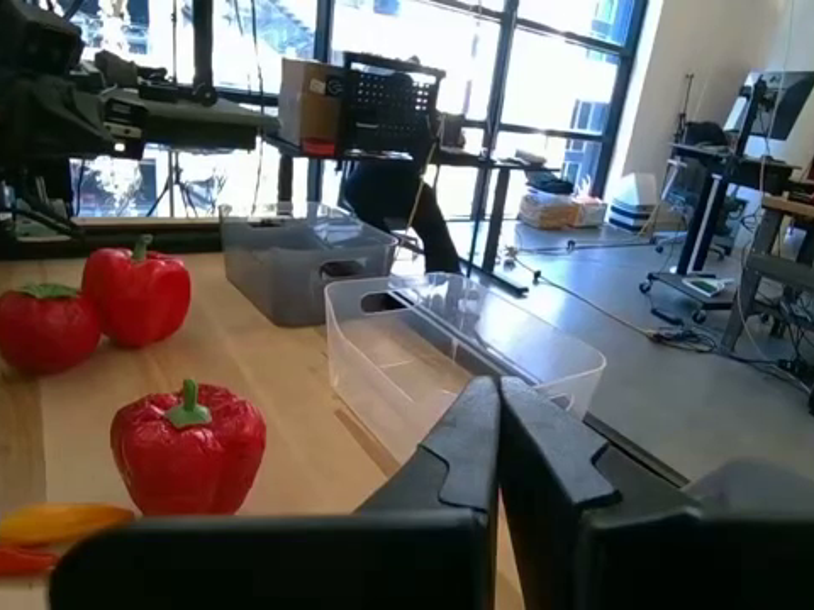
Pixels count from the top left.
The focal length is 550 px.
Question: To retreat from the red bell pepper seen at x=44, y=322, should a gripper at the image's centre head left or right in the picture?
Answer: right

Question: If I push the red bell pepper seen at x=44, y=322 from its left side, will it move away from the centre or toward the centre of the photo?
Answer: toward the centre

